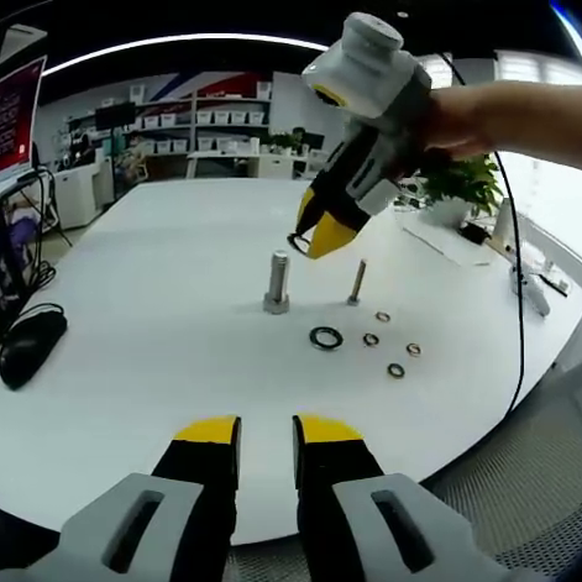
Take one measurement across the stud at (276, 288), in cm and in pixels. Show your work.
True size: about 7.1 cm
Edge pixels: (276, 251), (276, 313)
Size in pixels = 313 - 251 = 62 px
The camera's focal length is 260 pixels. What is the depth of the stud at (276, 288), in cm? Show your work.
Depth = focal length * true size / size in pixels = 260 * 7.1 / 62 = 29.8 cm
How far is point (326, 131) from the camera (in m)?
4.481
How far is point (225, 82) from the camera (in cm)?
387.2
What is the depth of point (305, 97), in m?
4.098
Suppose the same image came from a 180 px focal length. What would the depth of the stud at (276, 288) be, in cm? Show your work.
Depth = focal length * true size / size in pixels = 180 * 7.1 / 62 = 20.6 cm
